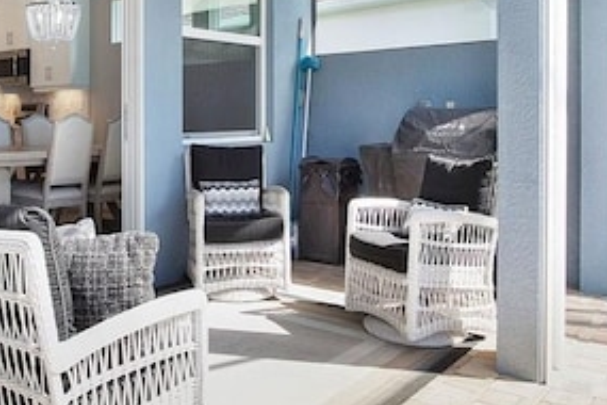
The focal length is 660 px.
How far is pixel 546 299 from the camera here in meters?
3.17

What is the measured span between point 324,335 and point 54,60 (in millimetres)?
4617

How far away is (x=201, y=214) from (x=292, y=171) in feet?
5.92

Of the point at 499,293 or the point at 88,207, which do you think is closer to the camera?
the point at 499,293

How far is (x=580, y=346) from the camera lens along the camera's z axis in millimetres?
3719

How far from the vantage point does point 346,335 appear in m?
3.66

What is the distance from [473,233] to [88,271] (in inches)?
89.1

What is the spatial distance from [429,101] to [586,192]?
4.04 ft

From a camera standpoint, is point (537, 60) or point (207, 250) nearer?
point (537, 60)

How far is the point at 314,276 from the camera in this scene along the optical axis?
490 centimetres

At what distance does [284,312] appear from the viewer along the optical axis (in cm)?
402

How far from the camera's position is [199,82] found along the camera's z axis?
480 cm

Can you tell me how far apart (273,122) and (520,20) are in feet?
8.83

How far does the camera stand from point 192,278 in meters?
4.30

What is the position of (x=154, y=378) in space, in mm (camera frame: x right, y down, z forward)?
(-425, 488, 1881)

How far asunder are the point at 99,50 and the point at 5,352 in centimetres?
556

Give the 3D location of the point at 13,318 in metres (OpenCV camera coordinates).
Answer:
(-0.70, 0.28, 1.55)

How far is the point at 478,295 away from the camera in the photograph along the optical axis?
3721 millimetres

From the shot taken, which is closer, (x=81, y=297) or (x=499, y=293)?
(x=81, y=297)

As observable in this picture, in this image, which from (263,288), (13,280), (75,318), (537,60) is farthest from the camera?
(263,288)

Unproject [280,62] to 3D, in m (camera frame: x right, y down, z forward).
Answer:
(-0.21, -1.16, 5.47)

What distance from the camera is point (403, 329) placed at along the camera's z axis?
358 cm

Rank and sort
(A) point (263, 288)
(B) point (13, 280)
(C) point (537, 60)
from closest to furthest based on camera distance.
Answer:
(B) point (13, 280) < (C) point (537, 60) < (A) point (263, 288)
